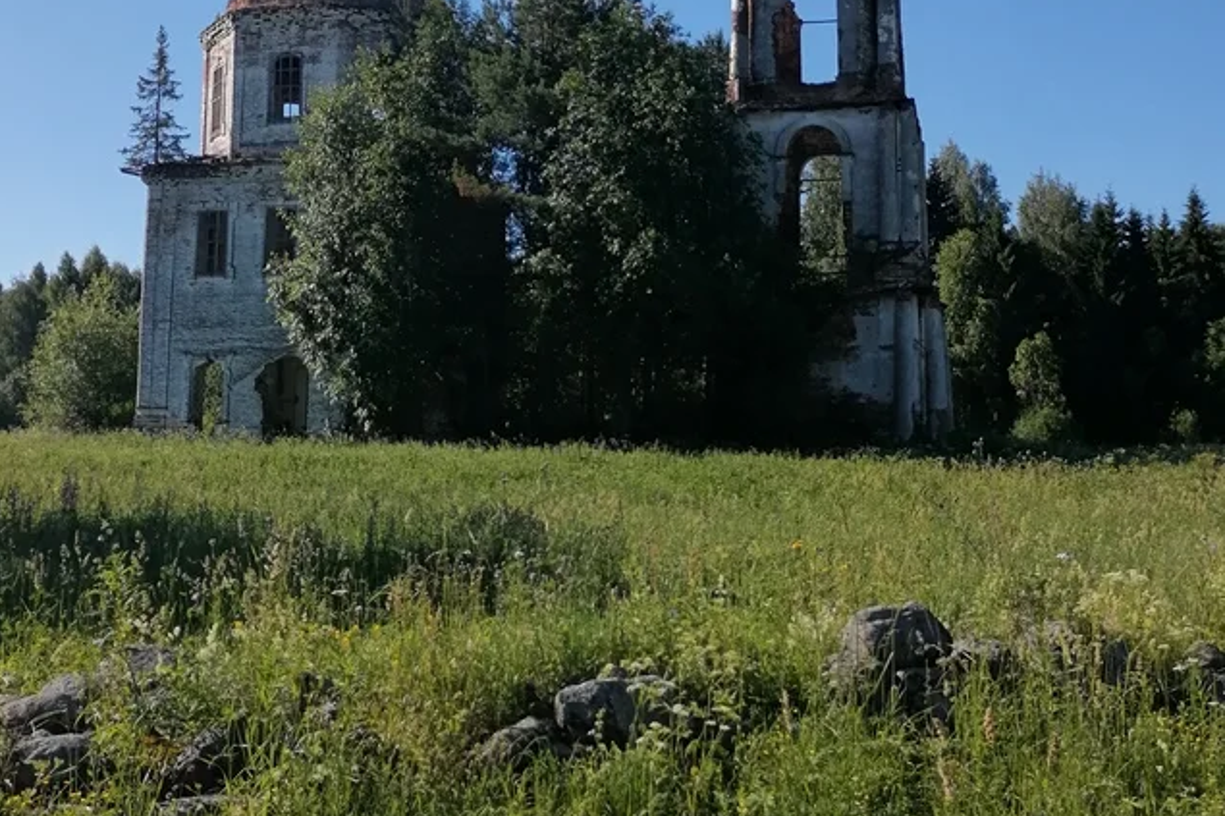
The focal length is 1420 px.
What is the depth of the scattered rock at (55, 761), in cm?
549.6
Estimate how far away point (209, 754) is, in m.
5.633
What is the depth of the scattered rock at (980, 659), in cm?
639.5
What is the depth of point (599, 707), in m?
6.012
